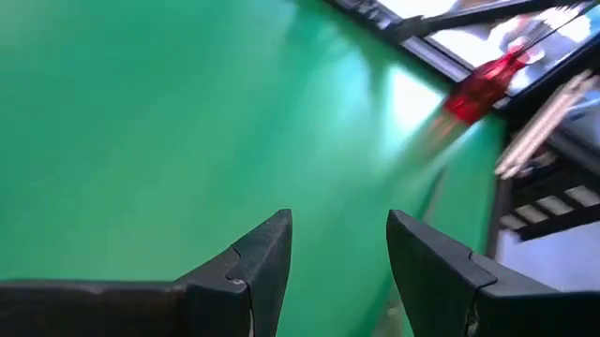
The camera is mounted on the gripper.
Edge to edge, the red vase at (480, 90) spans 54 mm.
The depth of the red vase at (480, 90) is 418 mm.
